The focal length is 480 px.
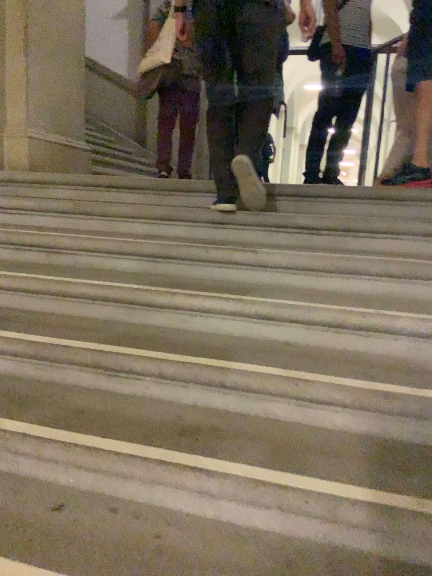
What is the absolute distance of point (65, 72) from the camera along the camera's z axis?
3.60m

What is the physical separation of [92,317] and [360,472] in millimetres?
1140

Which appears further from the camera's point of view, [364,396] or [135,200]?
[135,200]

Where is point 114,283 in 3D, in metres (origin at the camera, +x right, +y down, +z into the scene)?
(-0.43, 0.01, 2.02)

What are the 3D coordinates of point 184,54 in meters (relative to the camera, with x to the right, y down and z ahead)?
(-0.25, -1.86, 3.88)

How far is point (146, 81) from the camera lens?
12.7 feet

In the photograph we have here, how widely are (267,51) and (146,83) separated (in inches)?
75.6

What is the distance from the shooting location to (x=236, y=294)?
1891 millimetres

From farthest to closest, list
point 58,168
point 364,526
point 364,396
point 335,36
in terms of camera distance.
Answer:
point 58,168, point 335,36, point 364,396, point 364,526

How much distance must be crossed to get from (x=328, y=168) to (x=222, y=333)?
223cm

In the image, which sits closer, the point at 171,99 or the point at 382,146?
the point at 382,146

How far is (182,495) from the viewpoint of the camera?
4.19 feet

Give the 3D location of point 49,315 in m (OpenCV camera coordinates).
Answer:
(-0.66, 0.13, 1.90)

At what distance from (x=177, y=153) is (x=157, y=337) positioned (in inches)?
103

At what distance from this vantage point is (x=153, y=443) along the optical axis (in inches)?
51.6

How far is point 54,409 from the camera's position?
1493 millimetres

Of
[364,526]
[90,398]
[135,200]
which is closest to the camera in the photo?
[364,526]

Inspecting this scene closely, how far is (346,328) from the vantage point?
5.73 feet

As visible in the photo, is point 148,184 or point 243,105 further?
point 148,184

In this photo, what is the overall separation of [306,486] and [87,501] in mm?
585

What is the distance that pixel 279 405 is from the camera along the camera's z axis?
4.86 feet

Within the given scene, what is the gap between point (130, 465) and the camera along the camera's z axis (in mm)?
1275

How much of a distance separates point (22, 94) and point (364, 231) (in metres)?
2.48
